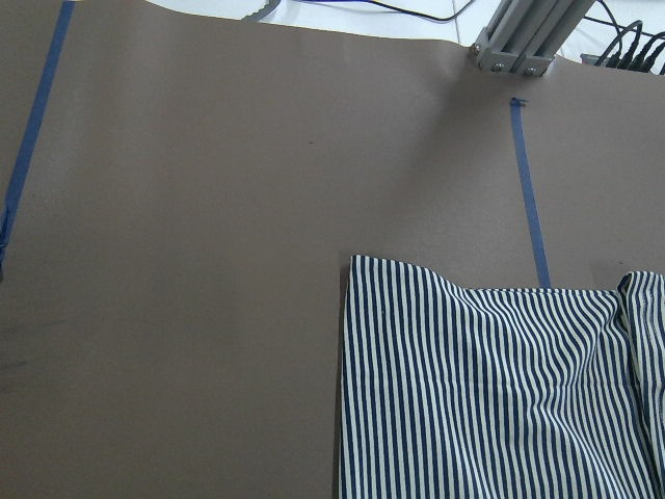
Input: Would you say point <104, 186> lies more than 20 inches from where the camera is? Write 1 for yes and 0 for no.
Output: 0
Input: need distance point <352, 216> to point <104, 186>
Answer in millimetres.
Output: about 185 millimetres
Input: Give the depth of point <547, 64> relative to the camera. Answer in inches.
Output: about 17.6 inches
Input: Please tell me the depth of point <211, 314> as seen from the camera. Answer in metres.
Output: about 0.331 metres
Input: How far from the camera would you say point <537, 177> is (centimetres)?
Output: about 41.9 centimetres
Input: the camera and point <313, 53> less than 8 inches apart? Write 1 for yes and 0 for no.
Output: 0
